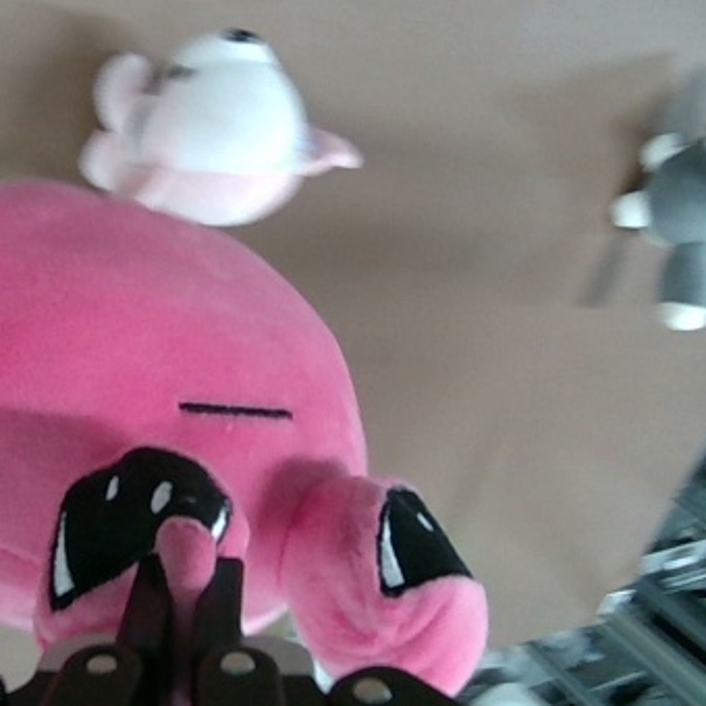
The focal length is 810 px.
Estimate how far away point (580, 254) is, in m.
0.911
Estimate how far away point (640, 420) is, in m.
1.164
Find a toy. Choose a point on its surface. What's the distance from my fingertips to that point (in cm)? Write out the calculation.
Where the fingertips would meet: at (188, 633), depth: about 16.4 cm
Toy: at (206, 142), depth: about 45.1 cm
Forward = object depth - fingertip depth = 45.1 - 16.4 = 28.7 cm
Right of the fingertips: about -0.8 cm
Down from the fingertips: about -16.7 cm
Total distance = sqrt(forward^2 + right^2 + down^2) = sqrt(28.7^2 + (-0.8)^2 + (-16.7)^2) = 33.2 cm
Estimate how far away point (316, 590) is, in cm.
18.6
